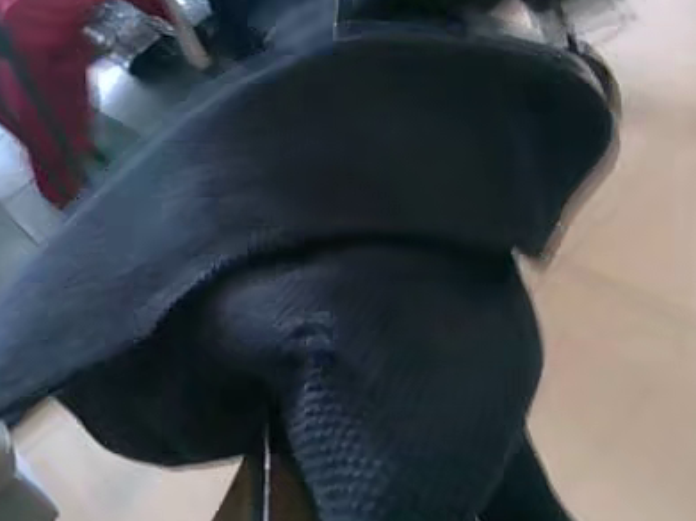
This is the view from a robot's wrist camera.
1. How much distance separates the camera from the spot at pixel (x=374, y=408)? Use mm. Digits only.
68
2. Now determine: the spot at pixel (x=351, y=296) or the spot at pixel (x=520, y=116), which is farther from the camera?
spot at pixel (x=520, y=116)
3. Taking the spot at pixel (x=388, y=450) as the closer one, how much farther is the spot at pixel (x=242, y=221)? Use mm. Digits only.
27
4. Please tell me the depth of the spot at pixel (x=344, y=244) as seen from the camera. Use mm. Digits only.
88
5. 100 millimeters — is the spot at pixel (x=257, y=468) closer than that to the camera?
yes
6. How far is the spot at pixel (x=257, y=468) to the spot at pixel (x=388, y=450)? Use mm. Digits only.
15
